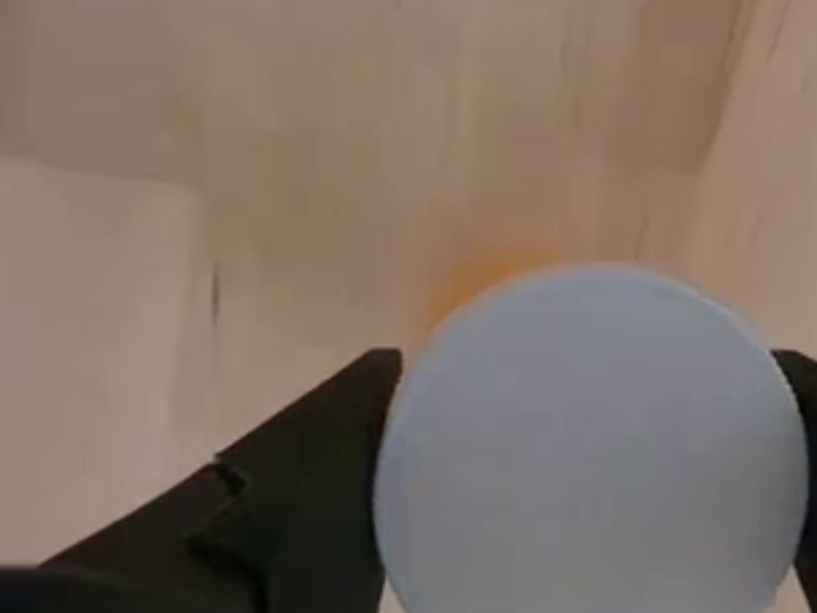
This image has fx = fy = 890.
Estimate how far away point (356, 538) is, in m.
0.082
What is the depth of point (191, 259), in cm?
15.9
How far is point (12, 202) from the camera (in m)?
0.152
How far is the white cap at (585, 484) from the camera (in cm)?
8.5
